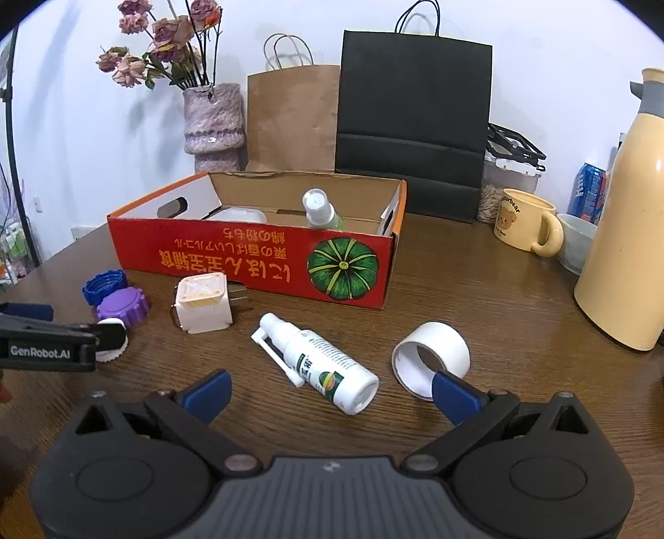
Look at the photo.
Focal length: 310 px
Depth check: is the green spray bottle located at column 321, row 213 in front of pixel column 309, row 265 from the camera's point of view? Yes.
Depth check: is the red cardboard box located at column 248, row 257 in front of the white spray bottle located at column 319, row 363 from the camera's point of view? No.
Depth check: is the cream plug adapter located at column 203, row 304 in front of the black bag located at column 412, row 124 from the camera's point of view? Yes.
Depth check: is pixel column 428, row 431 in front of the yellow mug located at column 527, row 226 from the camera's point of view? Yes.
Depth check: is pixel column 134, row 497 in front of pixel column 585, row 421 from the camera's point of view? Yes.
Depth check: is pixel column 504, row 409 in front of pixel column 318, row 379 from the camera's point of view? Yes.
